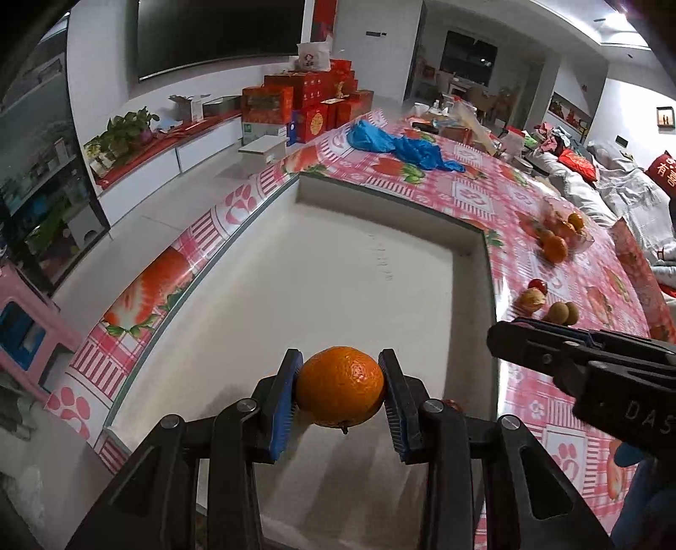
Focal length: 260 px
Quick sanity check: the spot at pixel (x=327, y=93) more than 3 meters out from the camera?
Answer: No.
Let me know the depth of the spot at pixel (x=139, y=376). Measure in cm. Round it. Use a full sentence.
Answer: The camera sees the spot at pixel (x=139, y=376) at a depth of 11 centimeters.
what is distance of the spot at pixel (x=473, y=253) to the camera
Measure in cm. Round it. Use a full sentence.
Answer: From the lens, the spot at pixel (x=473, y=253) is about 25 centimeters away.
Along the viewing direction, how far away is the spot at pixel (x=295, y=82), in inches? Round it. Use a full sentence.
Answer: From the viewpoint of this photo, the spot at pixel (x=295, y=82) is 57 inches away.
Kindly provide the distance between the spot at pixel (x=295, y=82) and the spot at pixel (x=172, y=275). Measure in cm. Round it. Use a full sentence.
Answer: The spot at pixel (x=295, y=82) and the spot at pixel (x=172, y=275) sit about 196 centimeters from each other.
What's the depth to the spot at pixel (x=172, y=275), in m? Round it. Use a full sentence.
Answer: The spot at pixel (x=172, y=275) has a depth from the camera of 0.18 meters.
